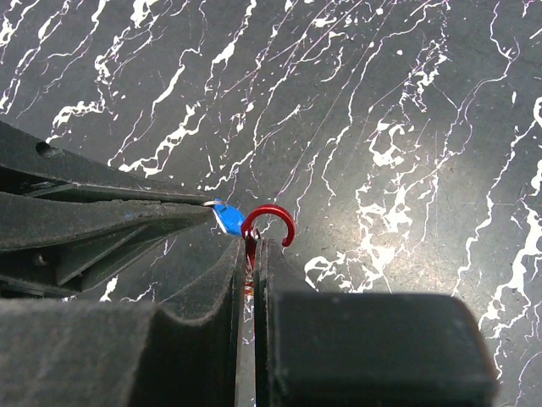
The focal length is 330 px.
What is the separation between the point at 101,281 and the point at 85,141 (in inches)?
9.40

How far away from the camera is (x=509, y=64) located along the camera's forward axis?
28.1cm

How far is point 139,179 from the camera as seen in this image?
0.506 ft

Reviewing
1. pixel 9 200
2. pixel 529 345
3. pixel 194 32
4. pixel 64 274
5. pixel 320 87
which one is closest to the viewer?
pixel 9 200

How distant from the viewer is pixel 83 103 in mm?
364

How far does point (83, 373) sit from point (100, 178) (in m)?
0.124

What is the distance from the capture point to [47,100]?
1.230ft

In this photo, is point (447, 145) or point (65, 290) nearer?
point (65, 290)

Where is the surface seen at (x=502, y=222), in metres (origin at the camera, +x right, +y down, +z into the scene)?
(0.181, 0.012, 0.258)

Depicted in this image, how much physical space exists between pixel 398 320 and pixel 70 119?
0.416m

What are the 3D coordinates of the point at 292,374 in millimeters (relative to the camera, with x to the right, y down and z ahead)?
(2, 18, 35)

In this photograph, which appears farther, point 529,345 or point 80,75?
point 80,75

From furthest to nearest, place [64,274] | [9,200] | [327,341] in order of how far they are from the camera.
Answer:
[64,274] → [9,200] → [327,341]

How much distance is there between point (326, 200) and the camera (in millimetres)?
289

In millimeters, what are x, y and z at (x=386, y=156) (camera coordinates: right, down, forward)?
(99, -43, 286)

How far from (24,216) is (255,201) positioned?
0.202 metres

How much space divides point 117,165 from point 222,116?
0.392 ft

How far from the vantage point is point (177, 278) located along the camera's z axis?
0.302m

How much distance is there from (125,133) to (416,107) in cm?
28.4

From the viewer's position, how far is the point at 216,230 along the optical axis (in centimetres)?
30.4

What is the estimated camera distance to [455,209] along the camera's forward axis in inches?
10.51

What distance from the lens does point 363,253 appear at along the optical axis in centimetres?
27.4

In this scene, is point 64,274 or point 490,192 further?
point 490,192
